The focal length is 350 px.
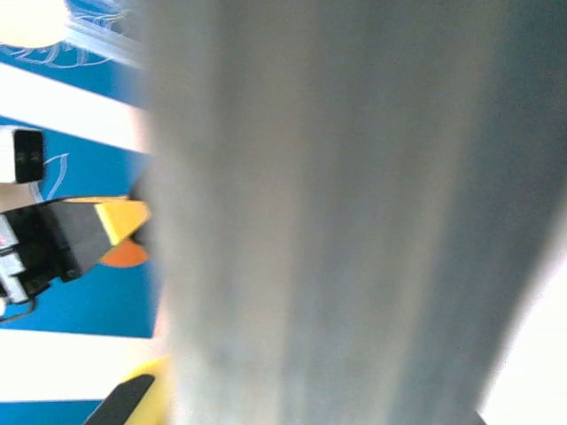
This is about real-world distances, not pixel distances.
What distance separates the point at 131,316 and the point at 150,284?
3.00 inches

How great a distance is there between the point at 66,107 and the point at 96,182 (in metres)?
0.178

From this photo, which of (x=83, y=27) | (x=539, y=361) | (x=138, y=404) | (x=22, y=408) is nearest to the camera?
(x=138, y=404)

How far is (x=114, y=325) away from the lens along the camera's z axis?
734 millimetres

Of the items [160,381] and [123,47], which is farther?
[123,47]

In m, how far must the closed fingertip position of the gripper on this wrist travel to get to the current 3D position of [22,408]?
0.798

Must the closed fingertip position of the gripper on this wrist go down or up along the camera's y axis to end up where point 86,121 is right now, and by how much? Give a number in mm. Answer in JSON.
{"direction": "up", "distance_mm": 235}

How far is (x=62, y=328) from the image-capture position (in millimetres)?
686

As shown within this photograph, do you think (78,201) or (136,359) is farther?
(136,359)

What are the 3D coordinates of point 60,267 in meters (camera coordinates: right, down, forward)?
(-0.178, 0.046, 0.279)

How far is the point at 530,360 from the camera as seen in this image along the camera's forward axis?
23.1 centimetres

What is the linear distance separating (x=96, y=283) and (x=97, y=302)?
0.128 feet

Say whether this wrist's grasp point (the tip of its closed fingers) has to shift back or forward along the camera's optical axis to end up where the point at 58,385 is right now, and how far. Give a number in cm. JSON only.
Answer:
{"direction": "forward", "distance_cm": 57.5}

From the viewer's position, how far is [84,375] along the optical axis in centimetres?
69.3

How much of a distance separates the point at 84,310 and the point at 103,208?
55.6 cm

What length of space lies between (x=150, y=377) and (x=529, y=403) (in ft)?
0.873

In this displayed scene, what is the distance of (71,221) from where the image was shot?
26.9 cm

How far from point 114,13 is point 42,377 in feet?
2.465

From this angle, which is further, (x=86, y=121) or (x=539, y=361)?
(x=86, y=121)

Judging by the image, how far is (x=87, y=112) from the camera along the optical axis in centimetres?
77.8

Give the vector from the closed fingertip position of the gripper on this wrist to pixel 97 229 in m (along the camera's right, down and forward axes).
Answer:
(-0.146, -0.020, 0.178)

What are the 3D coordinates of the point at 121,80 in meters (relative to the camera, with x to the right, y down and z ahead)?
(-0.380, -0.314, 0.824)

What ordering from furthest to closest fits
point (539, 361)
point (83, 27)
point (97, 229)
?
point (83, 27) → point (97, 229) → point (539, 361)

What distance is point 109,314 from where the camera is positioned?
731 millimetres

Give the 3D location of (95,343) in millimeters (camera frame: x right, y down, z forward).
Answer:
(-383, 273, 710)

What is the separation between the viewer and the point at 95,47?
0.796m

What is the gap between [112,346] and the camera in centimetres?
72.5
